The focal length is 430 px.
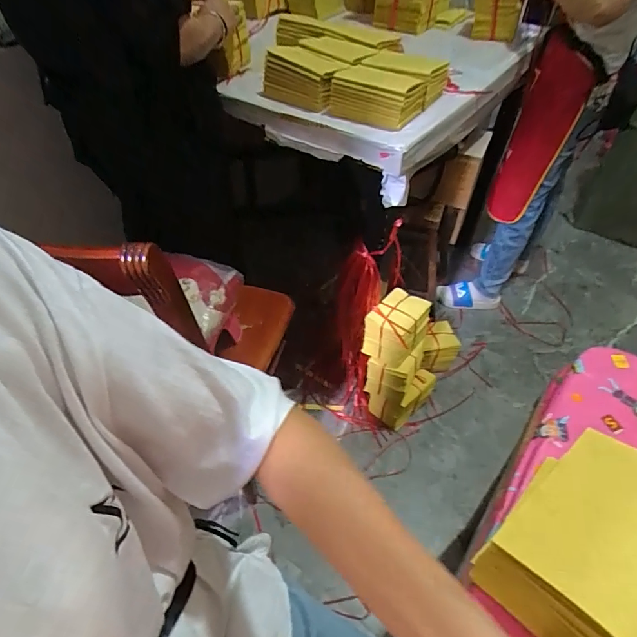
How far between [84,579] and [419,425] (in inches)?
47.36

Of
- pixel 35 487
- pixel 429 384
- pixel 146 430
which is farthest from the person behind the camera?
pixel 429 384

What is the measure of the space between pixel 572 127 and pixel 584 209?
62.7 cm

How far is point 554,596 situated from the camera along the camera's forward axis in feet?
1.076

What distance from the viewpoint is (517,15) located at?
1.153 meters

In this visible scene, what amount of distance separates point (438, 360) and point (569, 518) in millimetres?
1029

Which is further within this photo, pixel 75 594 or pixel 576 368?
pixel 576 368

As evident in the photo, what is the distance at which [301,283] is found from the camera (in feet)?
6.411

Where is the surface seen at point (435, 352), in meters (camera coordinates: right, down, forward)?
(0.374, 0.110, 1.366)

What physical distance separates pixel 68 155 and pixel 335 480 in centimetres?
121.7

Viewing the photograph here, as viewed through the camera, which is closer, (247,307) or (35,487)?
(35,487)

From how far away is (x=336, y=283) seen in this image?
6.023 ft

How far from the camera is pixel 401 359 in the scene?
1.148 meters

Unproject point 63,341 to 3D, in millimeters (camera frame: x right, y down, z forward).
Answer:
(-130, 12, 219)

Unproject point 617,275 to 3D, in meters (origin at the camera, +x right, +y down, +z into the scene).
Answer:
(1.214, -0.174, 1.733)

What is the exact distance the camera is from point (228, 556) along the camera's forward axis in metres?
0.509

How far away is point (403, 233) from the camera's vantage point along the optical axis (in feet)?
5.517

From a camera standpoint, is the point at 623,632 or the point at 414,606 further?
the point at 623,632

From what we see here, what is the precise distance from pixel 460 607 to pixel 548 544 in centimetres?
20.4

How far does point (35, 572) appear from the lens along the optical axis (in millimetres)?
190

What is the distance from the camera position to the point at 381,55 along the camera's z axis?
0.894 metres

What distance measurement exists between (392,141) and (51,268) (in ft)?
2.381

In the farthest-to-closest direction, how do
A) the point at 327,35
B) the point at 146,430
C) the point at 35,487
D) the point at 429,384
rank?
the point at 429,384 > the point at 327,35 > the point at 146,430 > the point at 35,487
